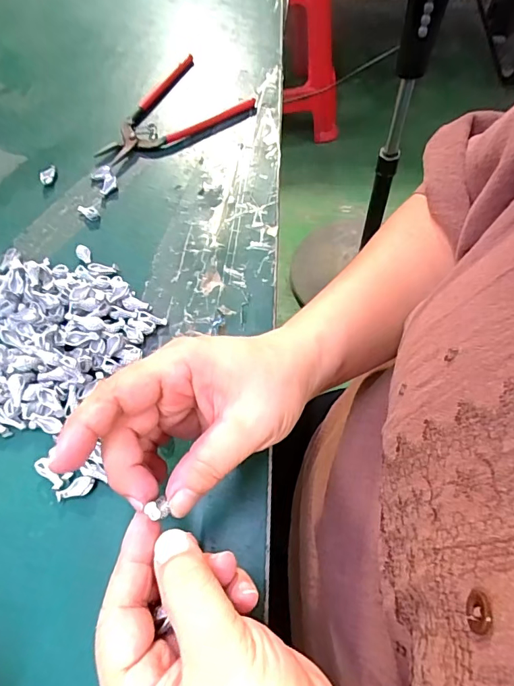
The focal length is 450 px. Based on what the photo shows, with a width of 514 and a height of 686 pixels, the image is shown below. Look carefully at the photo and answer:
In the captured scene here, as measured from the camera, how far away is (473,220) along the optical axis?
0.247m

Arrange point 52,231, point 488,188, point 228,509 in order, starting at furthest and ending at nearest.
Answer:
point 52,231
point 228,509
point 488,188

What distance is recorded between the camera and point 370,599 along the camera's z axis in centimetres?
23.9

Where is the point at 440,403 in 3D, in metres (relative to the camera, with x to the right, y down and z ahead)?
(0.076, 0.025, 0.185)

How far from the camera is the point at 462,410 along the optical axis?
17.5 cm

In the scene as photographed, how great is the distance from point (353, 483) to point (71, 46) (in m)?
0.540

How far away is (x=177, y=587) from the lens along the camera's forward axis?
0.170 metres

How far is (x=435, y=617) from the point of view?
0.552 feet

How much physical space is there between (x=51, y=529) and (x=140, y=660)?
4.78 inches

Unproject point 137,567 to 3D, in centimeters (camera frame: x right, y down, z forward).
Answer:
(-4.9, 9.1, 18.3)

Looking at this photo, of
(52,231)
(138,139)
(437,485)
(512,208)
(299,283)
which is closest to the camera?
(437,485)

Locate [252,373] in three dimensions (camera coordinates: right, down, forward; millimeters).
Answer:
(-2, 14, 214)

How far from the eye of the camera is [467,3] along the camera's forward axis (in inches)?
67.45

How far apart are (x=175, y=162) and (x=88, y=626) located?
0.351 m

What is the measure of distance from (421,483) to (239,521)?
11.1 cm

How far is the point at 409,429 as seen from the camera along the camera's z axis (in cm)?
20.0

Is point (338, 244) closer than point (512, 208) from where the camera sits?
No

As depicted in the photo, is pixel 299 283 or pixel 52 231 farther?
pixel 299 283

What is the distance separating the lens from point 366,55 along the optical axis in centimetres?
168.3

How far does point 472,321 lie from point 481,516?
75 mm

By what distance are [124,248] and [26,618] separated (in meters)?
0.251

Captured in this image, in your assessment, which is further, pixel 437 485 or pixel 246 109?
pixel 246 109

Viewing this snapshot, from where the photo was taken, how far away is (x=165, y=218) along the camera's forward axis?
37.2cm
